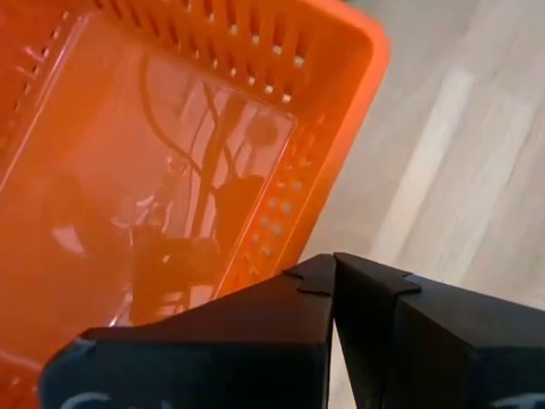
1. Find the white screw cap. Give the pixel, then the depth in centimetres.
I don't see any white screw cap in this image.
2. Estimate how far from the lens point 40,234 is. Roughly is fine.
Relative to the camera, point 40,234 sits at a depth of 16 cm.
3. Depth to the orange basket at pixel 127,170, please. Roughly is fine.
The image puts the orange basket at pixel 127,170 at a depth of 16 cm.
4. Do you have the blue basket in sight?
nope
